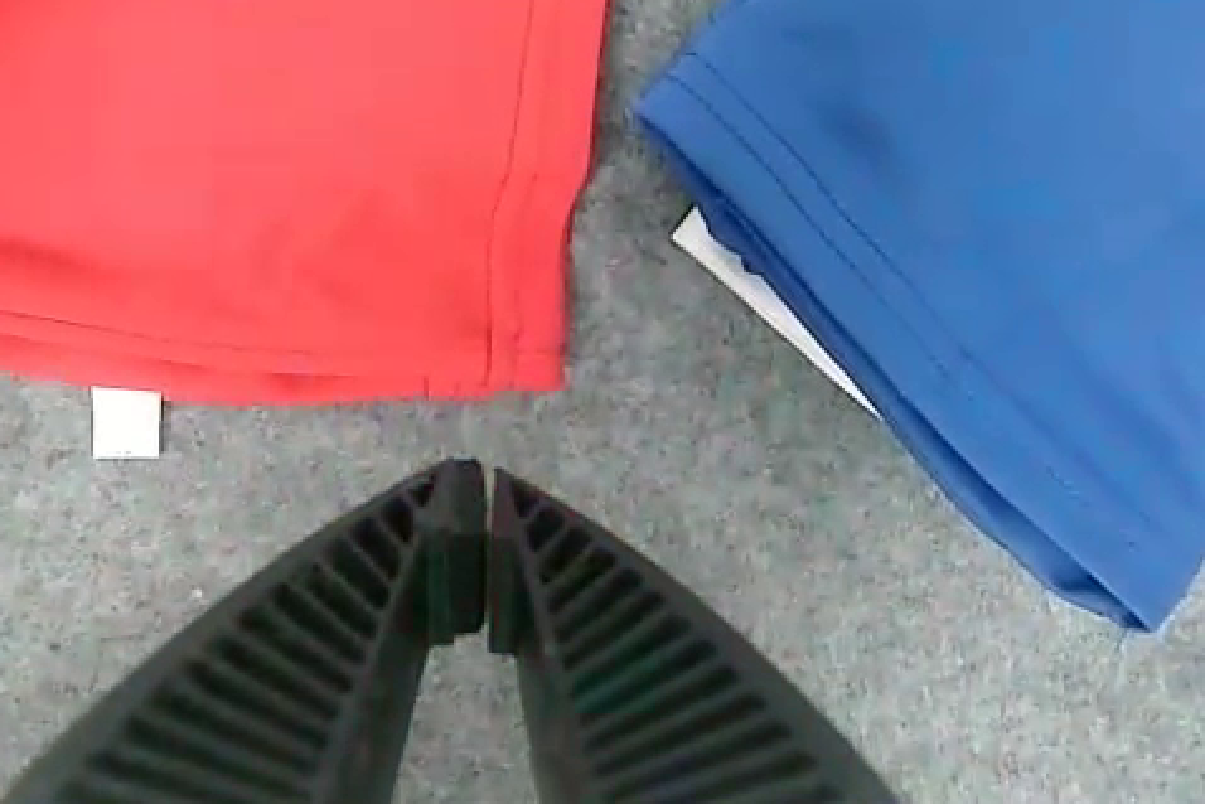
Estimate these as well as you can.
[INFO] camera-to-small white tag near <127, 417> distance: 25.1 cm.
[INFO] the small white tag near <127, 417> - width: 1.4 cm.
